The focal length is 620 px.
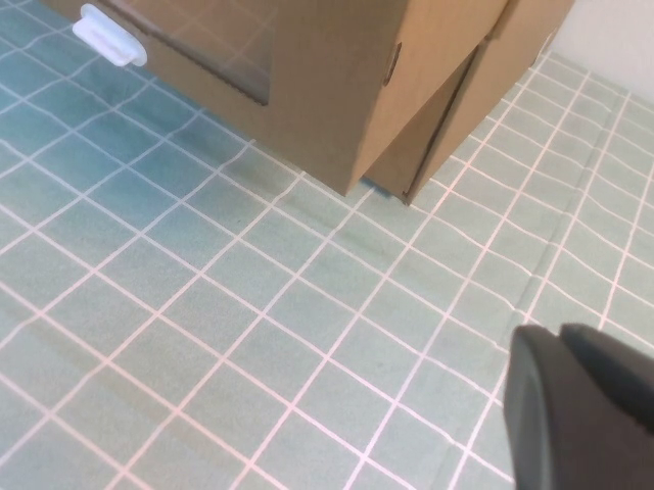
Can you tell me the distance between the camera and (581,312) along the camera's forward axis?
437 mm

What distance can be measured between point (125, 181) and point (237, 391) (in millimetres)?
172

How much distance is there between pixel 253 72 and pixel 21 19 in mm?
347

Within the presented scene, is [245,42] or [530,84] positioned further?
[530,84]

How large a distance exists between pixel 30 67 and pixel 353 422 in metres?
0.359

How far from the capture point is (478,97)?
17.54 inches

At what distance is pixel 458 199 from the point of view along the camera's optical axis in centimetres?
48.6

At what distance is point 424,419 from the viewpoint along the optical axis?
0.355 metres

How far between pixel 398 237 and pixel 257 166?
0.382ft

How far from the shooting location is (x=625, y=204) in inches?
20.81

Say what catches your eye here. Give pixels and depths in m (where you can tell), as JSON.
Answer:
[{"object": "outer sleeve", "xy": [491, 92]}, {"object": "drawer", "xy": [308, 71], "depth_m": 0.236}]

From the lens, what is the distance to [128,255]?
382 mm

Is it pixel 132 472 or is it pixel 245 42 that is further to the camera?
pixel 132 472

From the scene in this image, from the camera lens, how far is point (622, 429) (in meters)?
0.073

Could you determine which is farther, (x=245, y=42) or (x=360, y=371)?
(x=360, y=371)

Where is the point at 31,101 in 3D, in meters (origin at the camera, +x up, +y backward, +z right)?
(0.109, -0.451, -0.208)

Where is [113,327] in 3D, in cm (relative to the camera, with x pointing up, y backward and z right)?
(-4.3, -34.9, -11.5)

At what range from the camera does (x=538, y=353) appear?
0.098 m
